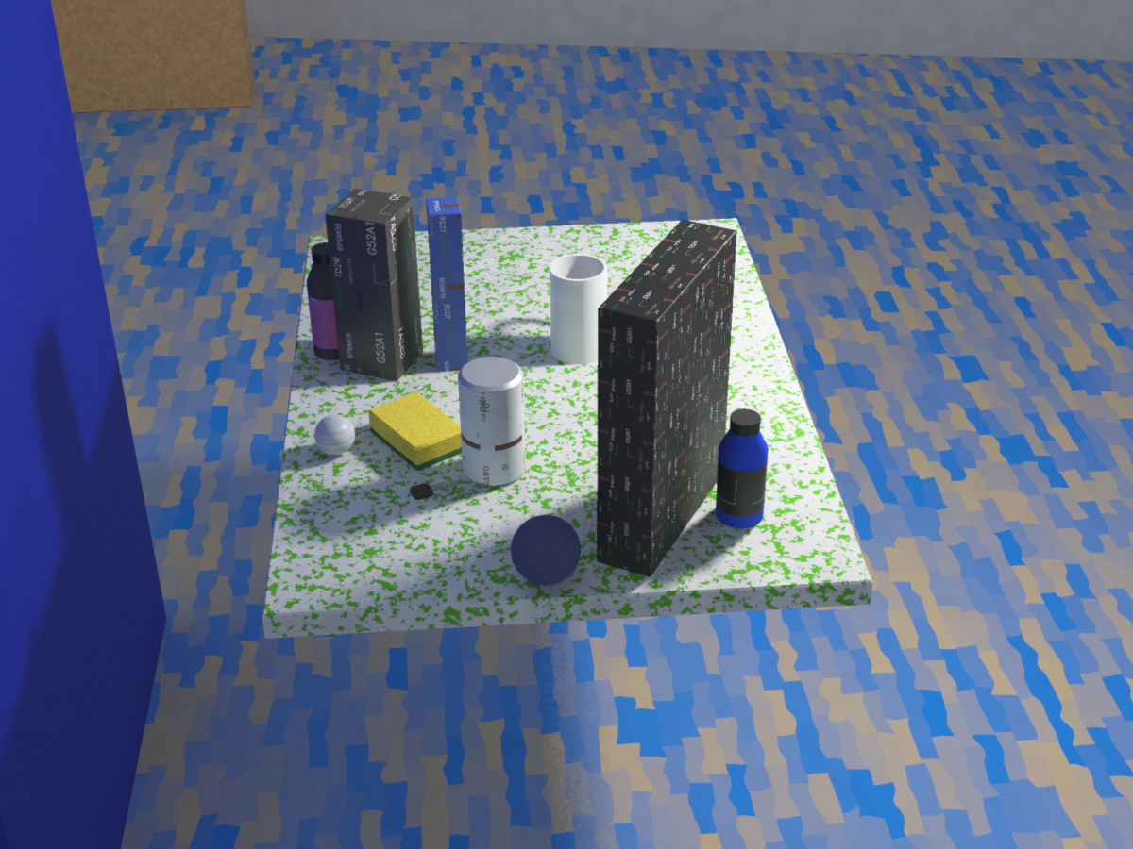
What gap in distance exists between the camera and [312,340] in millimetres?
1892

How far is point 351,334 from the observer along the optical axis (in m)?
1.836

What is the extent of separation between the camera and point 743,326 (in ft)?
6.391

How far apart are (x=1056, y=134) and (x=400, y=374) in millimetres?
2691

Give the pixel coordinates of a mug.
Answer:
(576,307)

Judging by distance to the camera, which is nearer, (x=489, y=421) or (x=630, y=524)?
(x=630, y=524)

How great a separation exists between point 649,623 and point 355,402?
839 millimetres

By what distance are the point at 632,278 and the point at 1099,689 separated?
4.159 feet

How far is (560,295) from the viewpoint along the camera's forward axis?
72.30 inches

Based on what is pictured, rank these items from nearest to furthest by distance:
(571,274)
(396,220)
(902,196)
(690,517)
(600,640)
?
(690,517), (396,220), (571,274), (600,640), (902,196)

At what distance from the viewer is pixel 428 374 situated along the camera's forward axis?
73.34 inches

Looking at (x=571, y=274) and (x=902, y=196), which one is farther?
(x=902, y=196)

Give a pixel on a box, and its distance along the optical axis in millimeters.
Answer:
[662,393], 1450 millimeters

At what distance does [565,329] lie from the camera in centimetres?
185.7

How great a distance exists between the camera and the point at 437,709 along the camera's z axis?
233.6cm

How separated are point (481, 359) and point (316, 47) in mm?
3168

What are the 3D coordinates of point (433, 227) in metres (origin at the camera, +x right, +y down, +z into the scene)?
(-0.145, -0.215, 1.764)

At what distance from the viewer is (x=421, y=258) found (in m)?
2.101

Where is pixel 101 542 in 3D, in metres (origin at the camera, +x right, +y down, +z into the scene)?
(-0.604, 0.154, 2.098)
